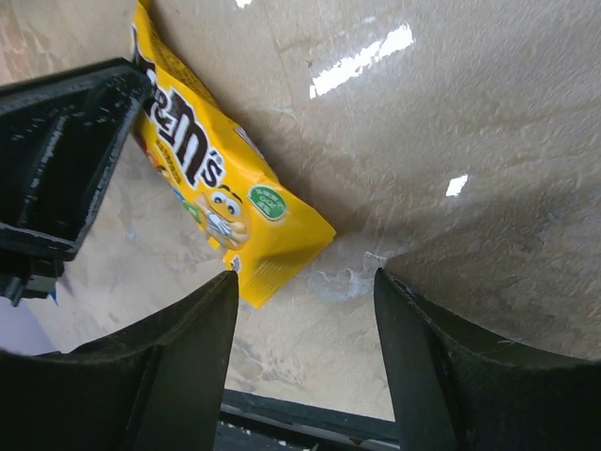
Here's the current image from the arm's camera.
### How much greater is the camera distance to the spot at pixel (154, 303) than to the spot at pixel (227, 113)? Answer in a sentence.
The gap is 14.1 centimetres.

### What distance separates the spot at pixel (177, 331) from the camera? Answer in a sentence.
The depth is 8.3 centimetres.

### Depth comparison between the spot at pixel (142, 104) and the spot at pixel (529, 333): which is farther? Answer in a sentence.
The spot at pixel (142, 104), it's more distant.

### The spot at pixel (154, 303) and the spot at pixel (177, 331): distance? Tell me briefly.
About 24.4 centimetres, straight-line.

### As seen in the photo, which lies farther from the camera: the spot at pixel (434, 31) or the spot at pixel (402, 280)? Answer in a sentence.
The spot at pixel (402, 280) is further away.

